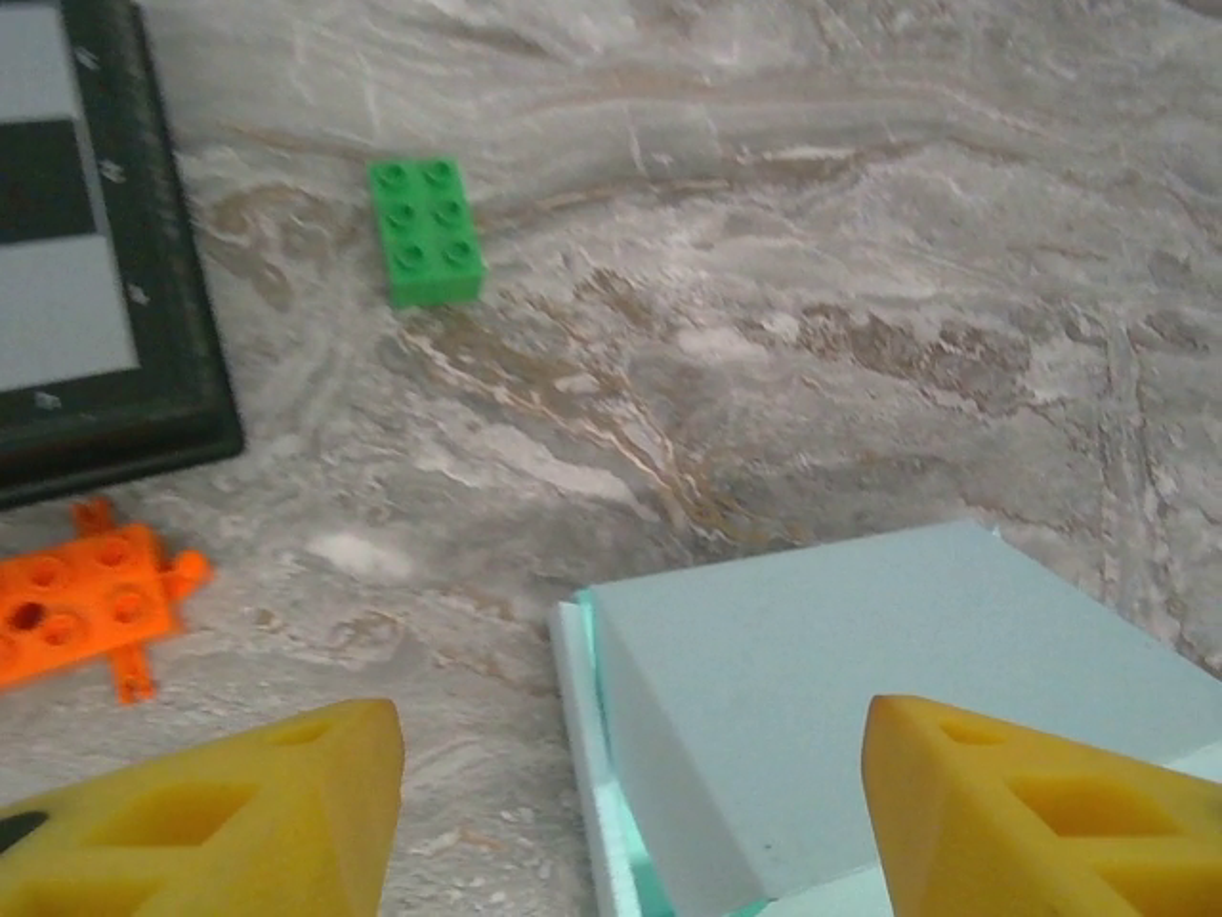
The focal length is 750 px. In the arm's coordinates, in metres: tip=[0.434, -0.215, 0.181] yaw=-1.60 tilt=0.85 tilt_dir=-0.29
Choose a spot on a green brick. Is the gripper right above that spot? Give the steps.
Green brick: at (426, 224)
Spot straight below the gripper: (487, 741)
Gap right in the image ≈ -0.036 m
Gap up in the image ≈ 0.168 m
Image right, in the arm's axes = (cos(yaw), sin(yaw)) = (cos(-1.60), sin(-1.60)) = (-0.029, -1.000)
Image up, in the arm's axes = (-sin(yaw), cos(yaw)) = (1.000, -0.029)
Move = gap right * image right + gap up * image up = -0.036 * (-0.029, -1.000) + 0.168 * (1.000, -0.029) = (0.169, 0.031) m
Target = tip + move = (0.434, -0.215) + (0.169, 0.031) = (0.603, -0.184) m
Length of the move = sqrt(0.169^2 + 0.031^2) = 0.172 m
Lined up (within 0.02 m)? 0.172 >= 0.02, so no
